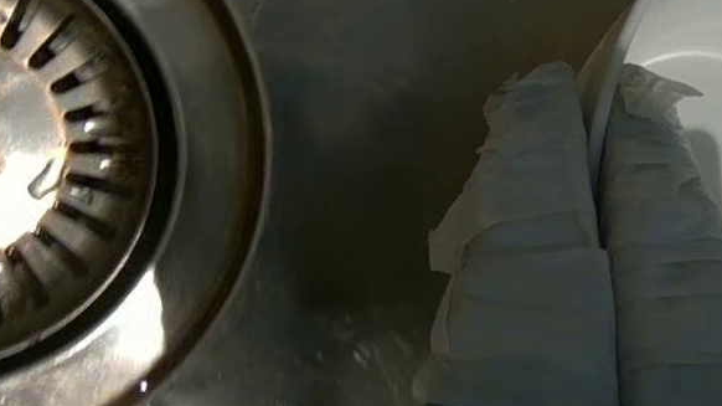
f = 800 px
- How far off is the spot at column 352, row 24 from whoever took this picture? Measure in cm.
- 16.3 cm.
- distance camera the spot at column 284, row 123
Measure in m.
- 0.165 m.
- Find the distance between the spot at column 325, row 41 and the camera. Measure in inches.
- 6.4 in.
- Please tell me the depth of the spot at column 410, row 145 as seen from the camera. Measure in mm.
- 167 mm.
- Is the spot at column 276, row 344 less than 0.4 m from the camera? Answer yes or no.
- Yes.
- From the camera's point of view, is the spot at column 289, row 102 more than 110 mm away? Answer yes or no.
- Yes.
